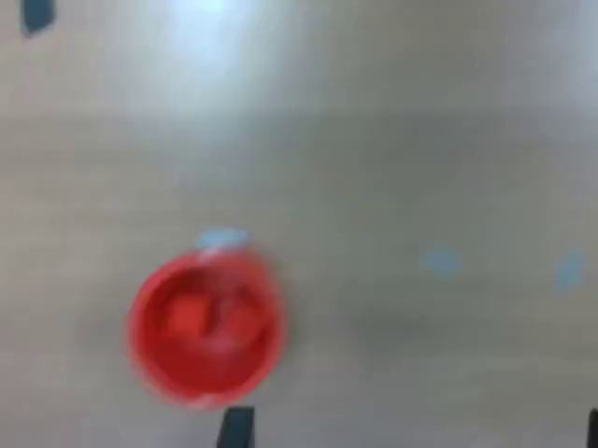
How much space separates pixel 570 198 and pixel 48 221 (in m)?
0.37

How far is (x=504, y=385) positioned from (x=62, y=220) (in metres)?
0.35

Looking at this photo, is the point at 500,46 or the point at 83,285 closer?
the point at 500,46

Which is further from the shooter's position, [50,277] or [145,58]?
[50,277]

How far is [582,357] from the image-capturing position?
0.43m

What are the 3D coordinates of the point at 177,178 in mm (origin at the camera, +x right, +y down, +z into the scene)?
(-86, -34, 408)

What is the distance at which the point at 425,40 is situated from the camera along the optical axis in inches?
15.31

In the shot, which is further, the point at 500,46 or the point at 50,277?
the point at 50,277

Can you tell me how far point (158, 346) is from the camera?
1.299 ft

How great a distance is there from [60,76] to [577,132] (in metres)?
0.36

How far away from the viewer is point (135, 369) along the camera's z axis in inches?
17.10

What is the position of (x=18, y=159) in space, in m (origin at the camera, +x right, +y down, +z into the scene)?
(-0.196, -0.047, 0.405)

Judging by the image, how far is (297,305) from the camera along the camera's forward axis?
0.42 metres

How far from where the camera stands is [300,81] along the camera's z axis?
39.5 cm

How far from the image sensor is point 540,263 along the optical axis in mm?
420

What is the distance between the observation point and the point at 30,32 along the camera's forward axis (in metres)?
0.39

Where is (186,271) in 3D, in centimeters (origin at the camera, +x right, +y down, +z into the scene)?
(-7.6, 3.1, 38.9)

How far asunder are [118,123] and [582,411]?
407 mm

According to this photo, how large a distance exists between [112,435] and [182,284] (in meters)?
0.14

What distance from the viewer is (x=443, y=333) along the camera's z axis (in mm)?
430

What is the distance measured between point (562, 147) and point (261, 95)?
21.3 centimetres
